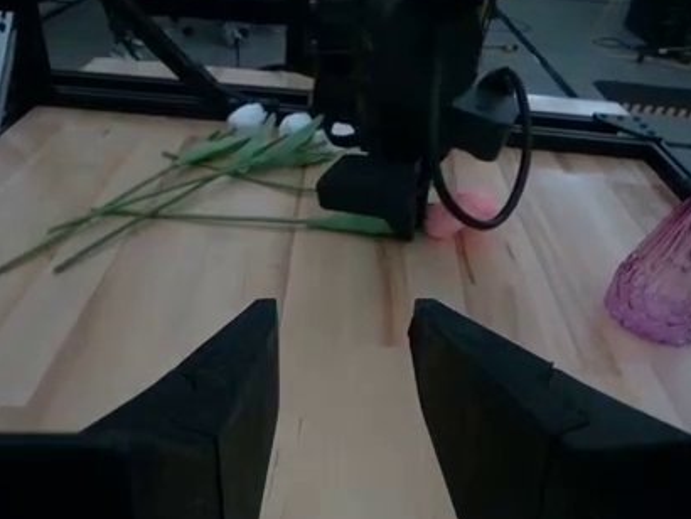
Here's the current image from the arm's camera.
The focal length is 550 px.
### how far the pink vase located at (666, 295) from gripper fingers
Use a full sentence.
From the end effector fingertips to the pink vase it is 359 millimeters.

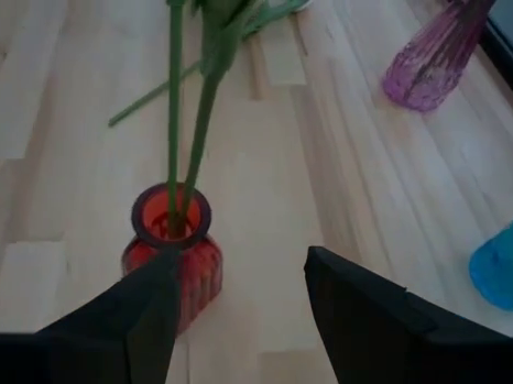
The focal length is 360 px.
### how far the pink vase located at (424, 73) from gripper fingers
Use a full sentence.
From the end effector fingertips to the pink vase located at (424, 73) it is 349 millimeters.

